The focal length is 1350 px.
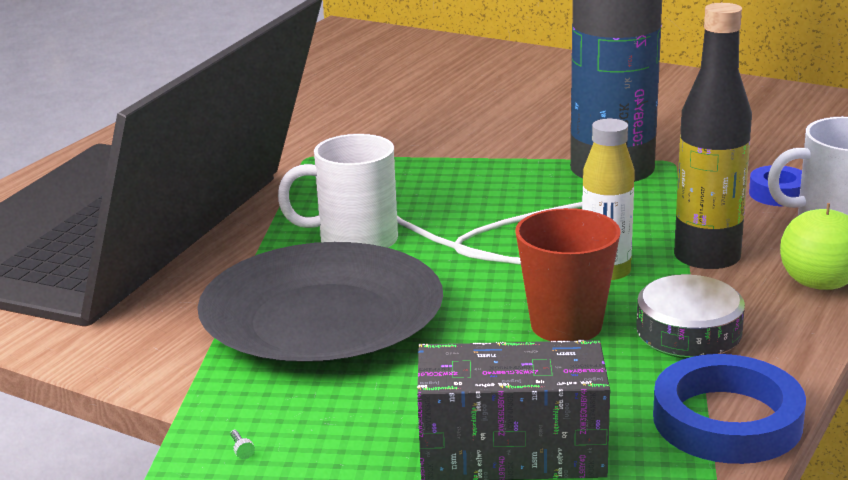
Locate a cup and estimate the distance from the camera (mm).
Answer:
(567, 277), 1060 mm

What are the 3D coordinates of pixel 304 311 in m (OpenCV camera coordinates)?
(-0.102, 0.061, 1.153)

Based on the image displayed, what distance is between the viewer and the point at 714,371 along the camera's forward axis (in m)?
1.018

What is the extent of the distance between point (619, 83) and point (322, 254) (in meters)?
0.348

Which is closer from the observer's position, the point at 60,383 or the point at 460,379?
the point at 460,379

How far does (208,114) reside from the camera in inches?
46.42

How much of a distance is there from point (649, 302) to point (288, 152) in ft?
1.770

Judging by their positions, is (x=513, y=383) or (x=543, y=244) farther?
(x=543, y=244)

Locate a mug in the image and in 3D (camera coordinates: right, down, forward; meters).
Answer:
[350,190], at (-0.067, -0.045, 1.224)

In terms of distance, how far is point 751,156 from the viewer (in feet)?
4.689

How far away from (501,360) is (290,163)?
578mm

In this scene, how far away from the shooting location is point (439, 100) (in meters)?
1.612

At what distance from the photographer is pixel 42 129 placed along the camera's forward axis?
3586 mm

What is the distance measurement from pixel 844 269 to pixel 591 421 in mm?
337

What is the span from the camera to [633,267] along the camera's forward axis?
1.212 meters

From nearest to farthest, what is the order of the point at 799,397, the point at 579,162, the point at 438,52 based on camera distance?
the point at 799,397 < the point at 579,162 < the point at 438,52

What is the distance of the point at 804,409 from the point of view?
96.2cm

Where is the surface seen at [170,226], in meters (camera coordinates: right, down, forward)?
(-0.229, -0.012, 1.216)

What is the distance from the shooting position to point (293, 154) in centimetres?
147.8
